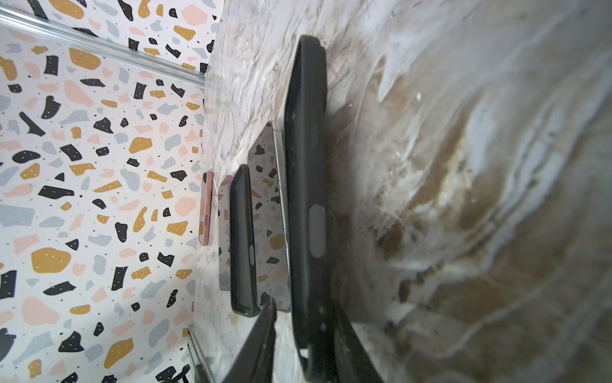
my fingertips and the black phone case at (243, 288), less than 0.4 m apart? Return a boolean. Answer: true
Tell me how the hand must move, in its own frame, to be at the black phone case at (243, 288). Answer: left: 0.061 m, down: 0.109 m, forward: 0.104 m
